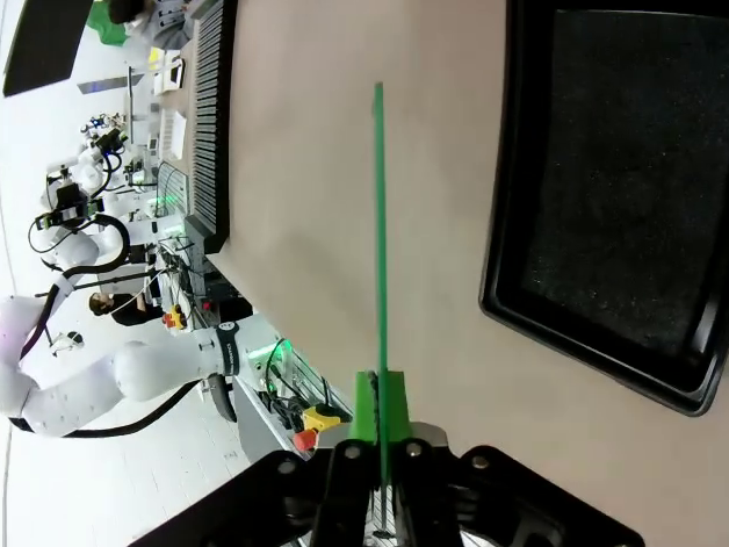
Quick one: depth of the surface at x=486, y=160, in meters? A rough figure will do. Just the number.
0.24

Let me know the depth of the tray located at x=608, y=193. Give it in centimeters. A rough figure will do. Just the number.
17

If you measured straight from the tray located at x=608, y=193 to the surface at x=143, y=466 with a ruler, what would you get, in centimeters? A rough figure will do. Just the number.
361

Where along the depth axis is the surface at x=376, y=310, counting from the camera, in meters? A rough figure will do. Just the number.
0.37

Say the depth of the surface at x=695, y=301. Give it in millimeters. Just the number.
142

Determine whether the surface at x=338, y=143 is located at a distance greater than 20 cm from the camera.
Yep.

